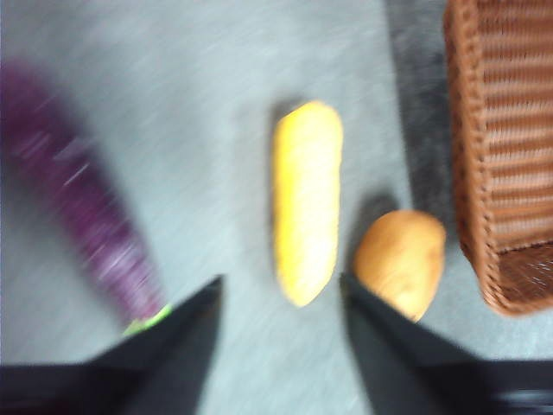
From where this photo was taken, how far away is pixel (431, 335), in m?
~0.090 meters
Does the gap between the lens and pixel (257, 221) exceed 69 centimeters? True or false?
false
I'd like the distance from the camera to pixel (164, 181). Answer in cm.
~25.1 centimeters
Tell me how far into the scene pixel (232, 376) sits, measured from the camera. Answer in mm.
~263 millimeters
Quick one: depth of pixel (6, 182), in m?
~0.210 meters
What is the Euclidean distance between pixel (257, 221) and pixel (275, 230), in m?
~0.016 meters
